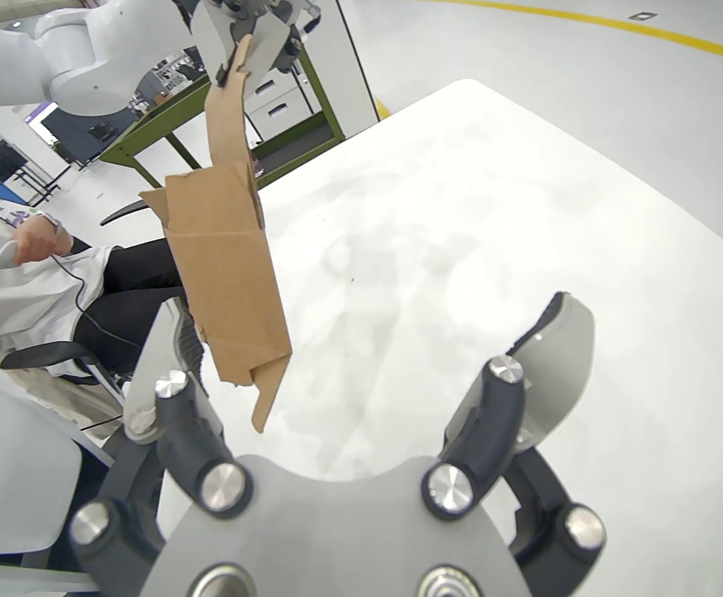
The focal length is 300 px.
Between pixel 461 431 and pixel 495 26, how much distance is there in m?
2.73

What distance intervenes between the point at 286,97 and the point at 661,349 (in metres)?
1.64

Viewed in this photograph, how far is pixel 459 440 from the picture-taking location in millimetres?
70

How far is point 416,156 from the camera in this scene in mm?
464

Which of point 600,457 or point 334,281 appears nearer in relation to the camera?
point 600,457

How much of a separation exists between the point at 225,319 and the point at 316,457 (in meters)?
0.17

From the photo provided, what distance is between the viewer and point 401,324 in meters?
0.32

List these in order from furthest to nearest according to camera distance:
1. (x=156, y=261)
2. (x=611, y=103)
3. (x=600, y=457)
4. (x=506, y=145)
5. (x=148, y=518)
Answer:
(x=611, y=103) > (x=156, y=261) > (x=506, y=145) > (x=600, y=457) > (x=148, y=518)

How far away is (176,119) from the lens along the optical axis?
30.79 inches

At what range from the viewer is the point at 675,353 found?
0.21 m

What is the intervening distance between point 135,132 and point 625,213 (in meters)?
1.10

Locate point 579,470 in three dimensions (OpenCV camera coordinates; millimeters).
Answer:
(148, 117, 203)

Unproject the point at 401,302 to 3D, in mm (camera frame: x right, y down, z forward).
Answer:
(45, 2, 339)

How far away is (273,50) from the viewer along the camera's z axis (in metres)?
0.17

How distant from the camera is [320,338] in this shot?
359 millimetres

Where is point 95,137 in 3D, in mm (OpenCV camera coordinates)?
(-3173, -1904, 3222)

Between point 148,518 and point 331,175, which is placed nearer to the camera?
point 148,518

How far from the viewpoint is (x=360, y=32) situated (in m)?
2.62

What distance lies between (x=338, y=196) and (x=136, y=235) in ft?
6.95

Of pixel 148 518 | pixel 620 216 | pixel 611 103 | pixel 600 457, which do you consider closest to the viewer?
pixel 148 518

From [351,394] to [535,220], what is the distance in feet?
0.88

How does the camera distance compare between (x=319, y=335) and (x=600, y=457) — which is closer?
(x=600, y=457)

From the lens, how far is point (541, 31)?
1586mm
